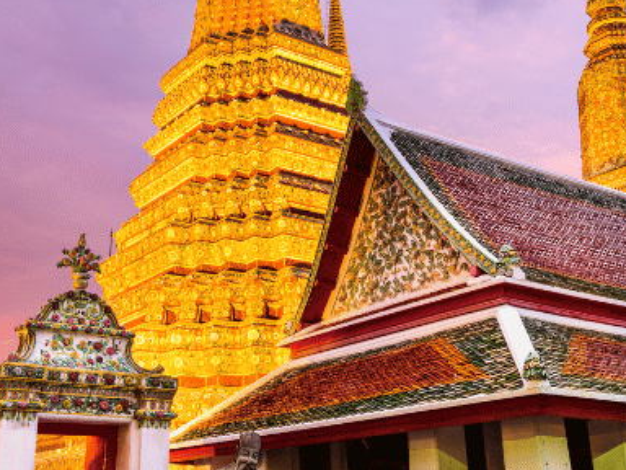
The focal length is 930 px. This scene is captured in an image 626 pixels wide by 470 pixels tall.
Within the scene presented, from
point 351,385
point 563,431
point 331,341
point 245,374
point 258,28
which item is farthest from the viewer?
point 258,28

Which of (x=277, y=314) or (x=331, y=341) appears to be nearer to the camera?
(x=331, y=341)

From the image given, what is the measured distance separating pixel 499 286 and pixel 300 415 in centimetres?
263

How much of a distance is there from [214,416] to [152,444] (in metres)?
2.04

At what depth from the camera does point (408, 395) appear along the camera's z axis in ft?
31.0

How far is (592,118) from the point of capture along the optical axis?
3371 centimetres

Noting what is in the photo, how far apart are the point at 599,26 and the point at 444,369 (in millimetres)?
28430

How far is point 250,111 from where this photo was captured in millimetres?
23013

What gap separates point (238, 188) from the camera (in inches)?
870

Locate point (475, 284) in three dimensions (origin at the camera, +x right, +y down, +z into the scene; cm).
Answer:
(177, 52, 1053)

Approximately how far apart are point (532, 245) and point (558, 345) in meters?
2.21

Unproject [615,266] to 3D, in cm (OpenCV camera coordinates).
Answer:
(392, 38, 1259)

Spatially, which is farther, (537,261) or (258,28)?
(258,28)

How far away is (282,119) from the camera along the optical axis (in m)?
22.8

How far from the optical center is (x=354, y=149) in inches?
503

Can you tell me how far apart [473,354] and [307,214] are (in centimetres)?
1218

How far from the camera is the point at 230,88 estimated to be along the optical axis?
23234 millimetres

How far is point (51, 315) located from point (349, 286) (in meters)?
4.37

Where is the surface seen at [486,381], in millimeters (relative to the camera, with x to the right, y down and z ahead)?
(1580, 1325, 8898)

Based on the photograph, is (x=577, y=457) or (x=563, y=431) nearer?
(x=563, y=431)

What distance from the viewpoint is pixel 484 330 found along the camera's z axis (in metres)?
10.2

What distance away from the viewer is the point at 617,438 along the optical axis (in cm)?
998

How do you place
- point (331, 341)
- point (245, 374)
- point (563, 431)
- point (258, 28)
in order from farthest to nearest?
point (258, 28), point (245, 374), point (331, 341), point (563, 431)
